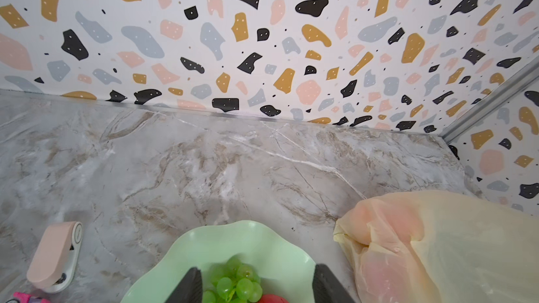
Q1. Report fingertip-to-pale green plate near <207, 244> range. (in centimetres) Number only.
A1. 16.8

